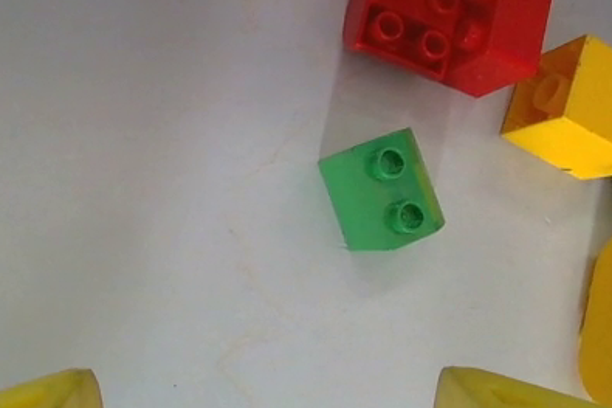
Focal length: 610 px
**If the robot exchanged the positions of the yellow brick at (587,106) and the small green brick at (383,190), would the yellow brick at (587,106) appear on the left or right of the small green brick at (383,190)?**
Left

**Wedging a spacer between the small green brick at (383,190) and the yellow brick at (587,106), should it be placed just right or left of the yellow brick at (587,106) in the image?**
Left

